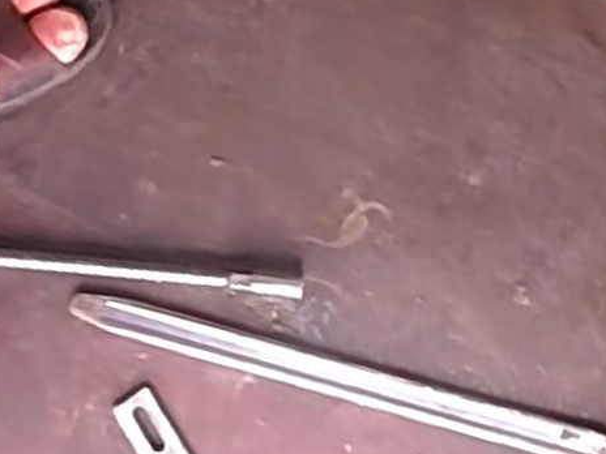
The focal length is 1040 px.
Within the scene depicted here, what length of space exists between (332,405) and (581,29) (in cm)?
25.0

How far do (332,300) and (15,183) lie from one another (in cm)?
18.1

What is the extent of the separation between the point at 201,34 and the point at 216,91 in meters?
0.035

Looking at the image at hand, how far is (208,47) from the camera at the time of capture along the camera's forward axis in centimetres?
57.5

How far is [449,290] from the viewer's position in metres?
0.552

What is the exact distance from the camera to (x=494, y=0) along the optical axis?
0.585m

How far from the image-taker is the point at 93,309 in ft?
1.780

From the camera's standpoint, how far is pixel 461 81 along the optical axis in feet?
1.890

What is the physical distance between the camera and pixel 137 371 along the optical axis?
541 mm

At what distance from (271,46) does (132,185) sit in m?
0.109

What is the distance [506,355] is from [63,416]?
0.748 feet

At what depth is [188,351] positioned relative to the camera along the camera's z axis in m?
0.542

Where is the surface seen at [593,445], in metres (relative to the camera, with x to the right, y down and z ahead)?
(0.146, 0.109, 0.534)

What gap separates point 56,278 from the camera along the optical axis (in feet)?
1.788

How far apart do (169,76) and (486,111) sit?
0.176 metres

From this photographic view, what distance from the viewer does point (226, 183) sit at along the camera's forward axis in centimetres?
56.2

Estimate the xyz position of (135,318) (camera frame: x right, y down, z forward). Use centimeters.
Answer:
(-8.6, 4.7, 54.3)

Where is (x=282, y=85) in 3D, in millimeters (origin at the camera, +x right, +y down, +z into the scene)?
(-11, -79, 573)
